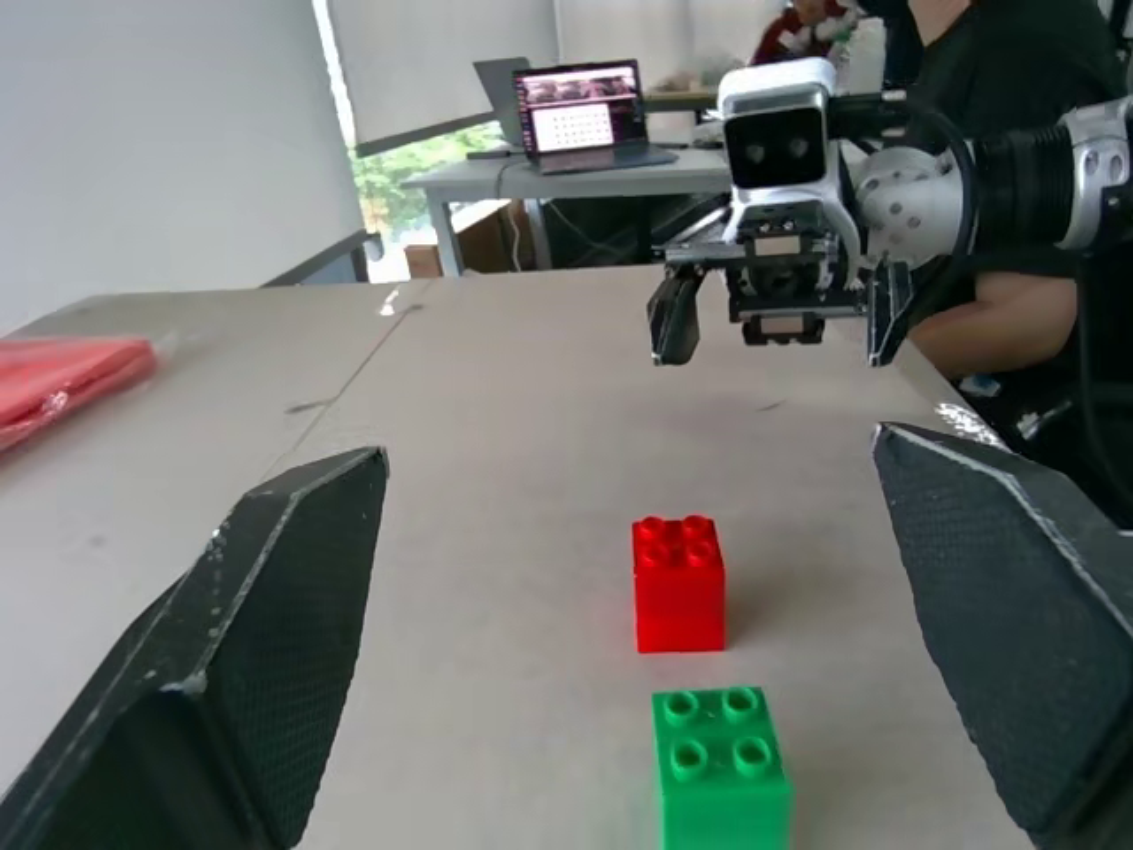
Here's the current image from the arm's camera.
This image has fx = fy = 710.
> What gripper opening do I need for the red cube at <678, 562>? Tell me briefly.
To fit around the red cube at <678, 562>, the fingers should spread 3.1 centimeters.
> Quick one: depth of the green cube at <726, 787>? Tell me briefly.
The estimated depth of the green cube at <726, 787> from the camera is 16.7 centimeters.
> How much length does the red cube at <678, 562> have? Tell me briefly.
At its longest, the red cube at <678, 562> measures roughly 4.5 centimeters.
